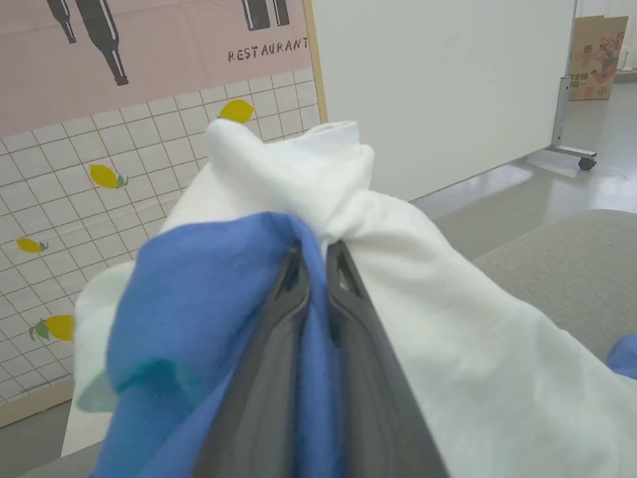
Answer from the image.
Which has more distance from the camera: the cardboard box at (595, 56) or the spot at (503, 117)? The cardboard box at (595, 56).
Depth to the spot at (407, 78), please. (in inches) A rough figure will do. Approximately 38in.
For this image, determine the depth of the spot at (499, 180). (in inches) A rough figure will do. 55in, roughly.
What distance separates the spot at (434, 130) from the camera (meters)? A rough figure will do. It's about 1.09m away.
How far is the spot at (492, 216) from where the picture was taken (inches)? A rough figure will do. 47in.
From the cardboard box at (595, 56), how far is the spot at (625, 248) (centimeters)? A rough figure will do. Best guess: 245cm.
